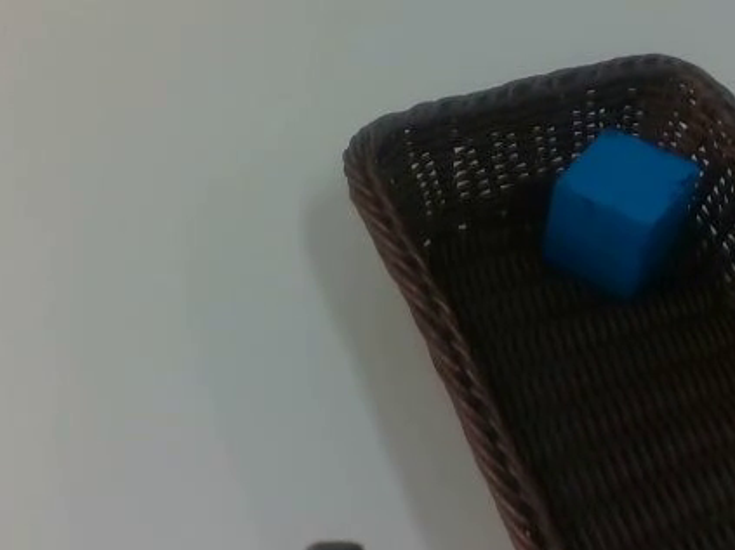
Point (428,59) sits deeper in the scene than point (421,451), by 19.7 centimeters.
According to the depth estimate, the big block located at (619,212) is 47.5 centimeters from the camera.
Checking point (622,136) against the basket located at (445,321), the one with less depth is the basket located at (445,321).
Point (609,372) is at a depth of 48.7 centimeters.
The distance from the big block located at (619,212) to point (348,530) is 18.4 centimeters.
